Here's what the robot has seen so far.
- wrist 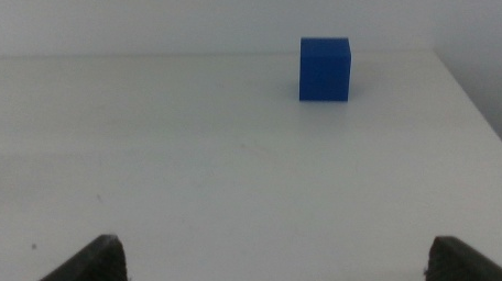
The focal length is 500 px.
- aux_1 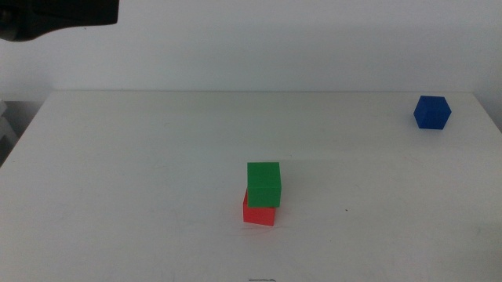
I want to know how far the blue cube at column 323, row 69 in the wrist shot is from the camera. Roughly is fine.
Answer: 50 cm
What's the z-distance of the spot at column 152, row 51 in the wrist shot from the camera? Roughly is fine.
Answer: 65 cm
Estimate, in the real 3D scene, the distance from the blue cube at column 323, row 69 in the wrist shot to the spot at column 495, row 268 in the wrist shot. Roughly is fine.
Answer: 41 cm
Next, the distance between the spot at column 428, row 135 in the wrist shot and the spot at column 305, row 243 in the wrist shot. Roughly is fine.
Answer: 19 cm
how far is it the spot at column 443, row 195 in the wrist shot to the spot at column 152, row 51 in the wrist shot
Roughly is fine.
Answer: 42 cm
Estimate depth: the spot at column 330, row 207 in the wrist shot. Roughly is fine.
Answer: 37 cm
